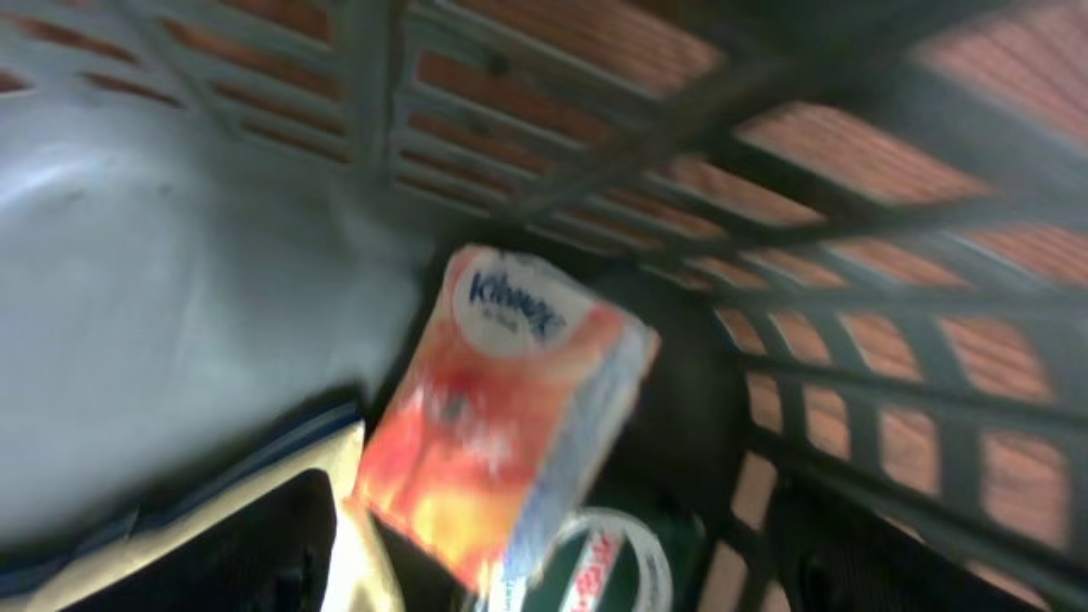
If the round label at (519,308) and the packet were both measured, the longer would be the packet.
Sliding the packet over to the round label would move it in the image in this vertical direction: up.
